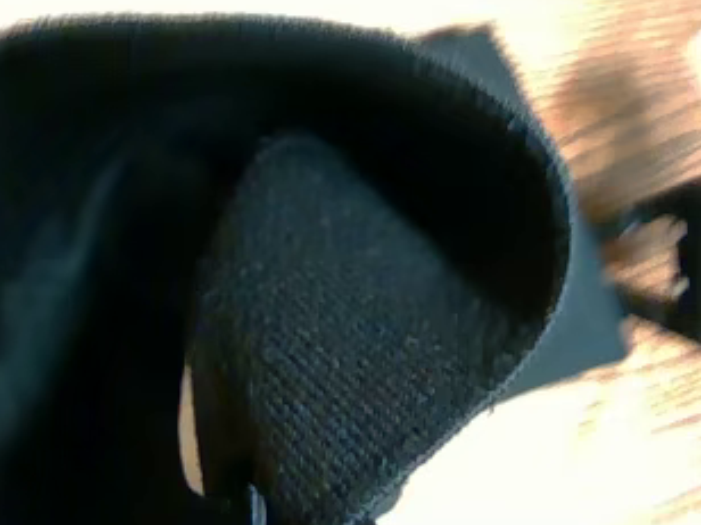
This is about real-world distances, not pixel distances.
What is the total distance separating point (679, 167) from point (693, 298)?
110 millimetres

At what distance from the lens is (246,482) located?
0.281ft

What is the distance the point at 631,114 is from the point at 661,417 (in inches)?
5.77

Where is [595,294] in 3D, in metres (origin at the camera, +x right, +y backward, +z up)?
(0.102, -0.320, -0.013)

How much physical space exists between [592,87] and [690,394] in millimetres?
157

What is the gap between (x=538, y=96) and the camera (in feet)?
1.139

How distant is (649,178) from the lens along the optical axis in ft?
1.212

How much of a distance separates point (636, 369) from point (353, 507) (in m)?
0.319

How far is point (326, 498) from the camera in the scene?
0.080 metres

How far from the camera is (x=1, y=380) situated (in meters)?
0.246

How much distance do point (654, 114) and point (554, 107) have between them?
0.189 feet

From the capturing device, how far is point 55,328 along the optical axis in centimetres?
24.6

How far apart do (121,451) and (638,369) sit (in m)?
0.242

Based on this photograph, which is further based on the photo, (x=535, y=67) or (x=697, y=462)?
(x=697, y=462)

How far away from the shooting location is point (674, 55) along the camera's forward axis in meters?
0.376

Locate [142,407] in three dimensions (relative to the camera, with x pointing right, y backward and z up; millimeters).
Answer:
(-75, -264, -52)

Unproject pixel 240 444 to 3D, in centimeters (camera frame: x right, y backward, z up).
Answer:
(-1.4, -9.3, -2.3)

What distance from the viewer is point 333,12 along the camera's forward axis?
1.022 feet

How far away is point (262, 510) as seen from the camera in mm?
78
